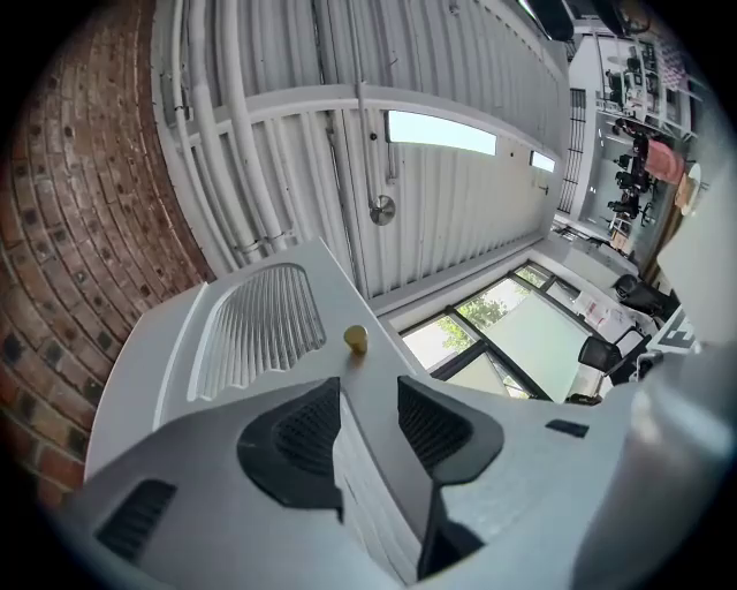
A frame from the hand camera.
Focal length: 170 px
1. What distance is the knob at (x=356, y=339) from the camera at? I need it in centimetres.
13.7 centimetres
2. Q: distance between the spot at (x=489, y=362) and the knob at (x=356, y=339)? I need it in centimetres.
229.0 centimetres
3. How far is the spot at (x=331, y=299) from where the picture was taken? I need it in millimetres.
196 millimetres
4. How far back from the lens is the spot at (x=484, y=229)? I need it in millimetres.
2273 millimetres
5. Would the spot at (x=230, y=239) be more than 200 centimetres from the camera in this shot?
no
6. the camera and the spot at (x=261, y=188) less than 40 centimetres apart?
no
